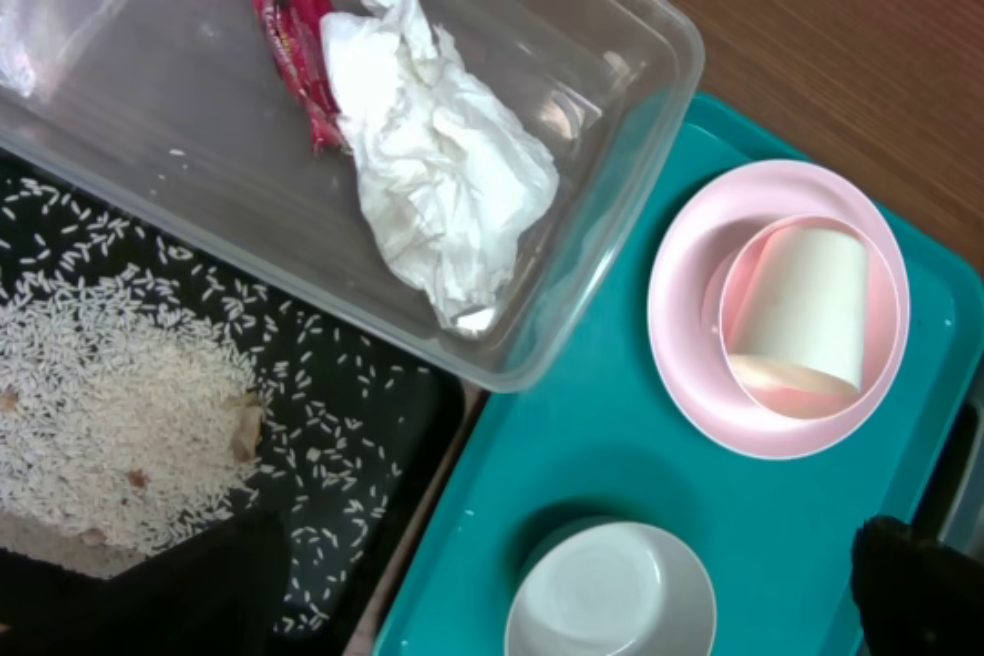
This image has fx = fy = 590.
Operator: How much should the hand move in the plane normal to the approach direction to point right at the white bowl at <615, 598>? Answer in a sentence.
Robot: To center the white bowl at <615, 598> on the tool axis, the gripper moves 26 mm to the right and 240 mm down.
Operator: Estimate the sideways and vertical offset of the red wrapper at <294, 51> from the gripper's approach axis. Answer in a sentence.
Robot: The alignment correction needed for the red wrapper at <294, 51> in the end effector's frame is 132 mm to the left and 68 mm up.
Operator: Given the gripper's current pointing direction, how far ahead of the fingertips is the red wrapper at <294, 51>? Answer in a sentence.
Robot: The fingertips would come level with the red wrapper at <294, 51> after a forward move of 235 mm.
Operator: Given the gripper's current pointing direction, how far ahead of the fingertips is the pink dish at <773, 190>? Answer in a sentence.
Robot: The fingertips would come level with the pink dish at <773, 190> after a forward move of 308 mm.
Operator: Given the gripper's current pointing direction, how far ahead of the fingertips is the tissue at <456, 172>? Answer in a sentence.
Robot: The fingertips would come level with the tissue at <456, 172> after a forward move of 230 mm.
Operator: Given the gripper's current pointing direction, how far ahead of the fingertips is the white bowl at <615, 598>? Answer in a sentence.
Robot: The fingertips would come level with the white bowl at <615, 598> after a forward move of 186 mm.
